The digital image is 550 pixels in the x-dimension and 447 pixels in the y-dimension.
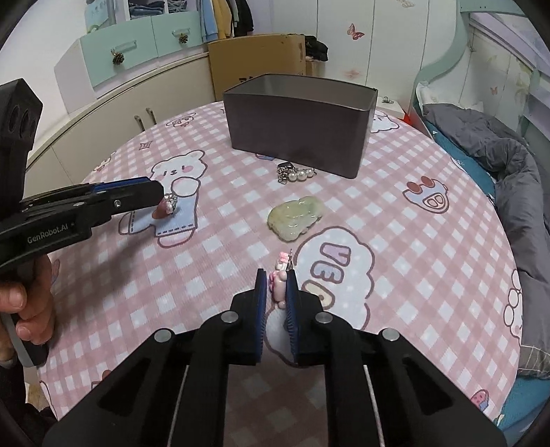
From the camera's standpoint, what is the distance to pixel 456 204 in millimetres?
164

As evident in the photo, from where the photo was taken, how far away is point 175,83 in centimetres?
75.1

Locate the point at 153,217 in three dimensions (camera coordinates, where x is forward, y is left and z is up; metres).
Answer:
(0.172, 0.108, 0.005)

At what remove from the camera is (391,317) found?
0.109 meters

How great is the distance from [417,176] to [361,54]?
155.3 centimetres

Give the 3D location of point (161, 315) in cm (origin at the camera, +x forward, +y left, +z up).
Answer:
(11.7, 7.2, -5.9)

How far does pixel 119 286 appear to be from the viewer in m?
0.129

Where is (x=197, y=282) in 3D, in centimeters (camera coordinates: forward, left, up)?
(13.2, 5.1, -3.9)

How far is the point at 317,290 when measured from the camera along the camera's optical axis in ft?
0.412

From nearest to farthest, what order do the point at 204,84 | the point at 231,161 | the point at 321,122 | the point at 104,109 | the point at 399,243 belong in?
the point at 399,243
the point at 321,122
the point at 231,161
the point at 104,109
the point at 204,84

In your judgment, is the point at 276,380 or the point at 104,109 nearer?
the point at 276,380

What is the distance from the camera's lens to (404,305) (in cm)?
11.3

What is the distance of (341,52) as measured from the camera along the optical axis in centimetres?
114.9

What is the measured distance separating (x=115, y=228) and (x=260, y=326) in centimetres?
17.6

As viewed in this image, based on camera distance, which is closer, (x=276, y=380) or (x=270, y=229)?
(x=276, y=380)

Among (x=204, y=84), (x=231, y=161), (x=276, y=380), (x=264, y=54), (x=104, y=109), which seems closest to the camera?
(x=276, y=380)

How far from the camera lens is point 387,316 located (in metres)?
0.110

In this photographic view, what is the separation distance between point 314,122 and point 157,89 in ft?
2.827

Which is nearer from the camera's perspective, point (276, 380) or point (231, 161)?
point (276, 380)

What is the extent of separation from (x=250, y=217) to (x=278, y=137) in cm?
8.6

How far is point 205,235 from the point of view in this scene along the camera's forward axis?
0.515ft

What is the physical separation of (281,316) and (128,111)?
856 mm

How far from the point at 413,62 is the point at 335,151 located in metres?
1.656
